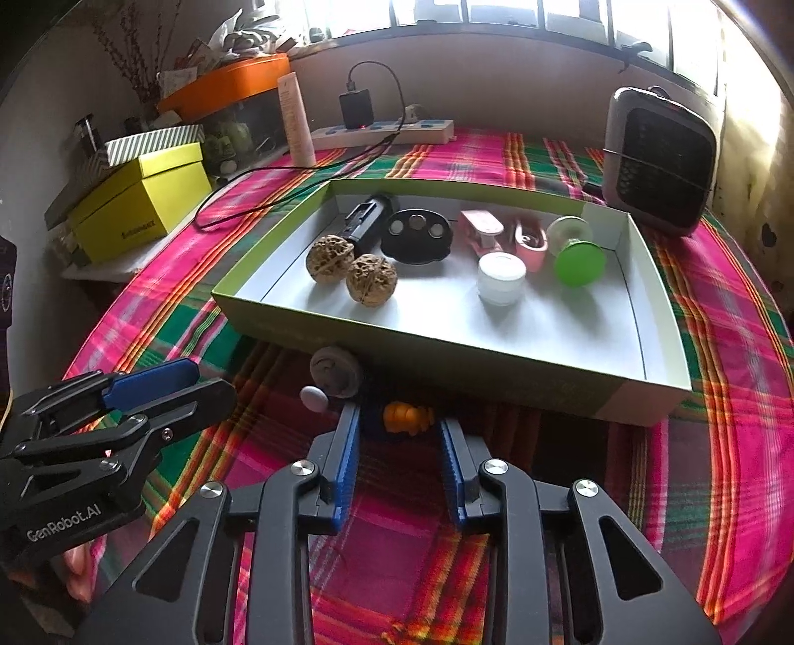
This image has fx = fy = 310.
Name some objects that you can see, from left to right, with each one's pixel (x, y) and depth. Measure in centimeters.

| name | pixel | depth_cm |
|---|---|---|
| gray round knob | [211, 489] | 6.3 |
| gray round knob | [303, 467] | 7.7 |
| walnut | [328, 260] | 17.4 |
| walnut | [371, 280] | 15.7 |
| orange plastic object | [398, 417] | 10.8 |
| black oval object | [410, 236] | 18.8 |
| white power strip | [425, 131] | 36.8 |
| pink plastic clip | [481, 229] | 17.1 |
| gray round knob | [495, 467] | 7.7 |
| white round container | [501, 275] | 15.2 |
| pink plastic clip | [530, 239] | 17.6 |
| gray round knob | [587, 488] | 6.2 |

